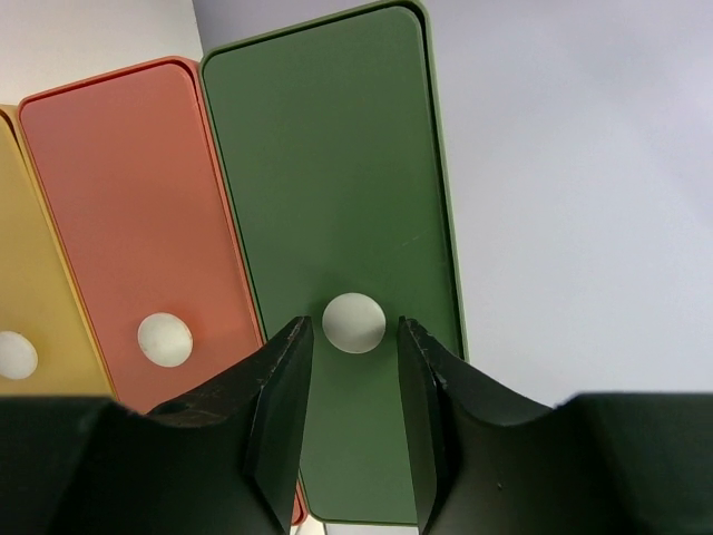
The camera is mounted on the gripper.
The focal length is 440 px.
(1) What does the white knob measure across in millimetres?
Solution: 22 mm
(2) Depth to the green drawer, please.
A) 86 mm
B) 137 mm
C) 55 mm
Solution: B) 137 mm
